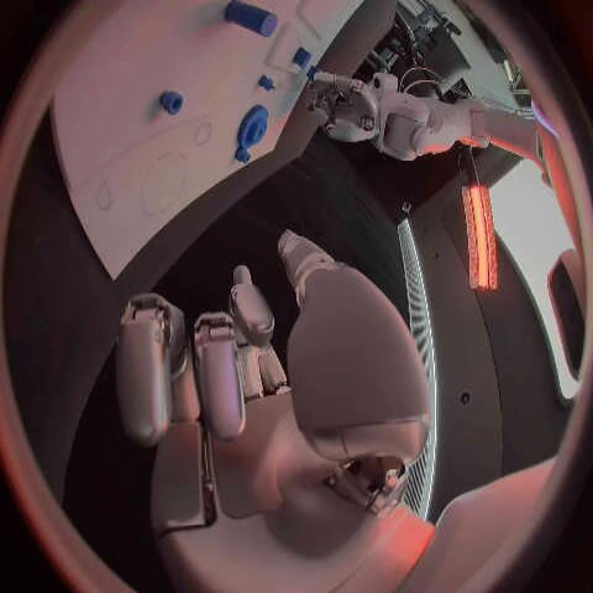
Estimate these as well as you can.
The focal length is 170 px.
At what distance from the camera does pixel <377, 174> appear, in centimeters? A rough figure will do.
219 centimeters
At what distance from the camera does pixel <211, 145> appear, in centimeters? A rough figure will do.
16 centimeters
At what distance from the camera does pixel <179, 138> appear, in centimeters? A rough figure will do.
11 centimeters
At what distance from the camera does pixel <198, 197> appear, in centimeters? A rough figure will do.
23 centimeters
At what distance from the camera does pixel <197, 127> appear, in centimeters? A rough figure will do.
12 centimeters
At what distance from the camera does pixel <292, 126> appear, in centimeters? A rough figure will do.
35 centimeters
